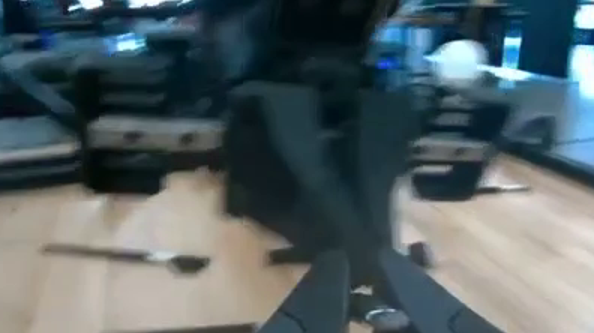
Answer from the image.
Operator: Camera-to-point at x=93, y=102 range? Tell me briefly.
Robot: Approximately 18.0 cm.
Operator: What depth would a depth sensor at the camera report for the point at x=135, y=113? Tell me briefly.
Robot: Looks like 18.4 cm.
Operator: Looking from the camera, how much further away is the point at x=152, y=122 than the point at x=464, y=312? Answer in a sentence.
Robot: The gap is 10.9 cm.
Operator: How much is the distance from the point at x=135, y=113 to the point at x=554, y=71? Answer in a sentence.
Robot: They're about 495.1 cm apart.
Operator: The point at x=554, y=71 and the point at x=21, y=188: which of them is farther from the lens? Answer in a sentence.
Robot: The point at x=554, y=71 lies farther out.
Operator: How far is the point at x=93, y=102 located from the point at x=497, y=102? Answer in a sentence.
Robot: The distance is about 16.3 cm.
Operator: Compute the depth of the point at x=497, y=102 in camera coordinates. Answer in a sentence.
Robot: Its depth is about 20.8 cm.
